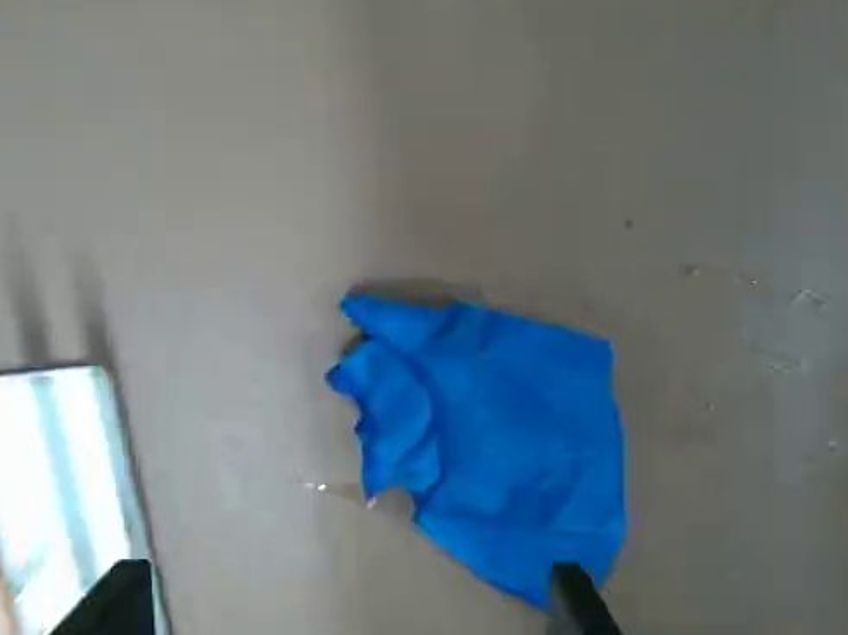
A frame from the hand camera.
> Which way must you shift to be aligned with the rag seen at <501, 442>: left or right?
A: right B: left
A
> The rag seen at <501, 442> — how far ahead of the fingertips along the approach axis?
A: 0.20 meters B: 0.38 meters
A
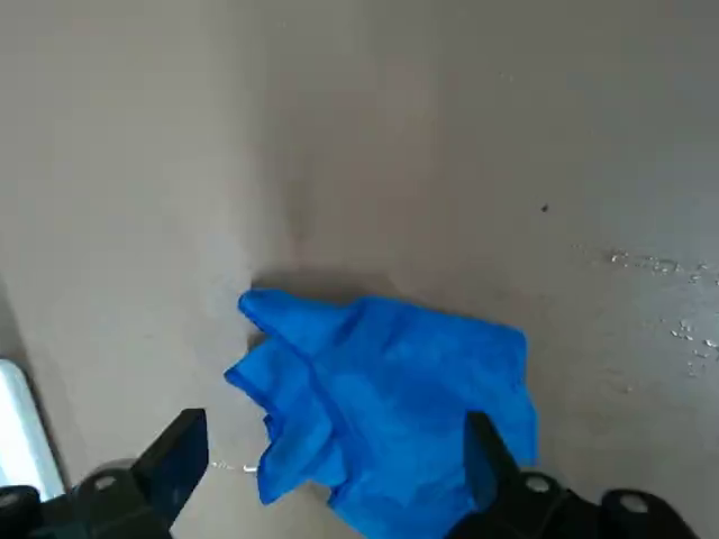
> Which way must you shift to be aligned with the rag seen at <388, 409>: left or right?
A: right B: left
A
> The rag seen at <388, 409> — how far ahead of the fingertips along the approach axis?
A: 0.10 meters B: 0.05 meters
B
